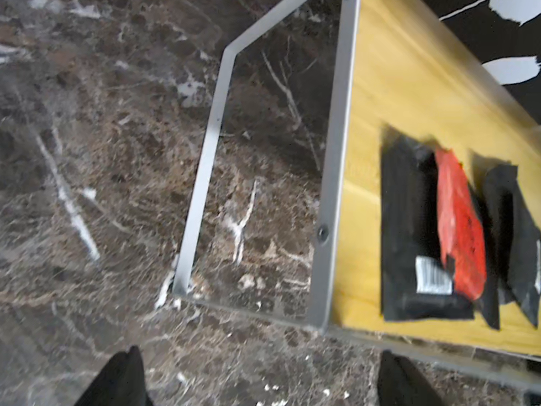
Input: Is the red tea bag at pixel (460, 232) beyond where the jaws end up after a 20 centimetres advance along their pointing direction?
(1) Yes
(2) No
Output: 2
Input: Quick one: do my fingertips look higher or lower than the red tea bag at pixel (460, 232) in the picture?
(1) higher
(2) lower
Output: 2
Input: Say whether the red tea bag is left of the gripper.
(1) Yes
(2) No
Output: 2
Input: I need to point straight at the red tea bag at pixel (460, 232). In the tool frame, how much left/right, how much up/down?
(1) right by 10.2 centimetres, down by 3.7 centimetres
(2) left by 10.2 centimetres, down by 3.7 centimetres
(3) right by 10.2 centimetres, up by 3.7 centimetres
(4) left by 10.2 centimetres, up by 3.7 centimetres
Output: 1
